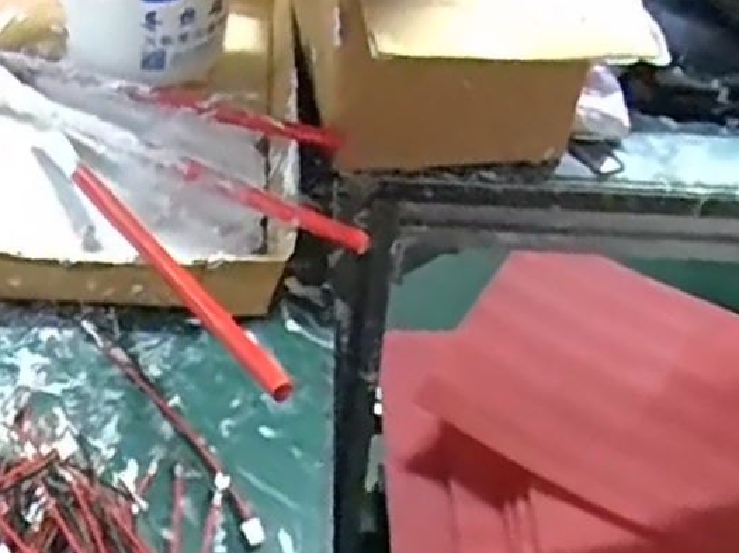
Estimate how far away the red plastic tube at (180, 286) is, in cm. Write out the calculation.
Edges: (75, 169), (290, 396)
True span ≈ 14.1 cm
Apparent span = √((290 - 75)² + (396 - 169)²) = 313 px
Focal length ≈ 990 px
Depth = focal length × true span / apparent span = 990 × 14.1 / 313 = 44.6 cm
